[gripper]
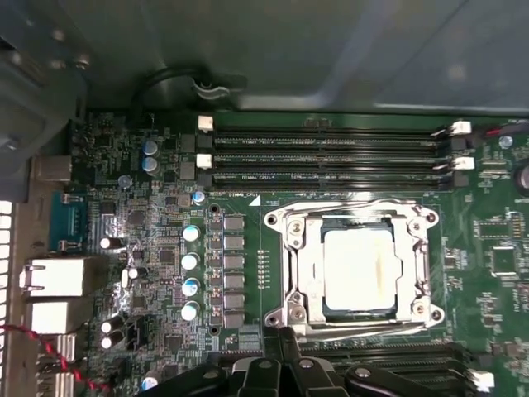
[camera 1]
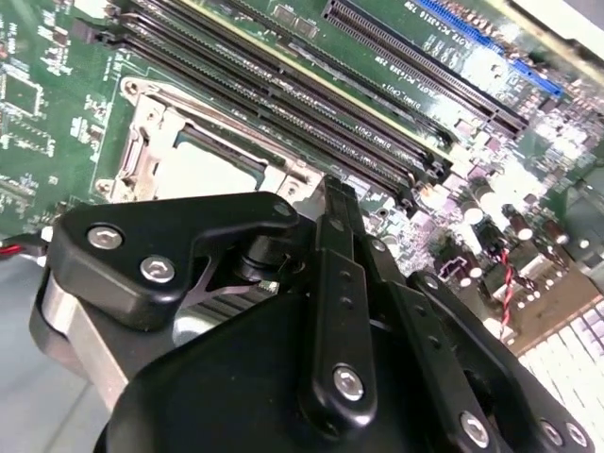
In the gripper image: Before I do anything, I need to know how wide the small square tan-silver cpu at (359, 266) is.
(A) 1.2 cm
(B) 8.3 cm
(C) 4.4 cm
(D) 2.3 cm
(C) 4.4 cm
